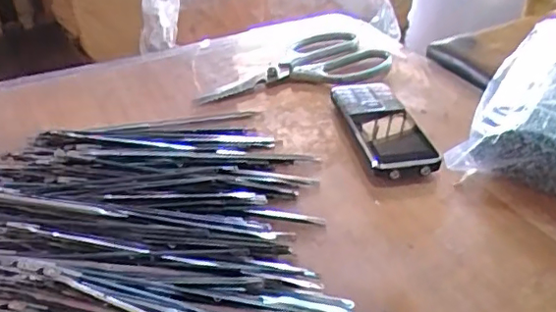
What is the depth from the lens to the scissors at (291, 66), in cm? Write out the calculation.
Edges: (195, 99), (388, 72)
True span across the view ≈ 18.6 cm
Span in pixels = √((388 - 195)² + (99 - 72)²) = 195 px
Focal length ≈ 570 px
Distance = focal length × true span / span in pixels = 570 × 18.6 / 195 = 54.4 cm
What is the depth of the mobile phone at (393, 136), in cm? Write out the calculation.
Edges: (352, 84), (421, 175)
True span across the view ≈ 9.2 cm
Span in pixels = √((421 - 352)² + (175 - 84)²) = 114 px
Distance = focal length × true span / span in pixels = 570 × 9.2 / 114 = 46.0 cm
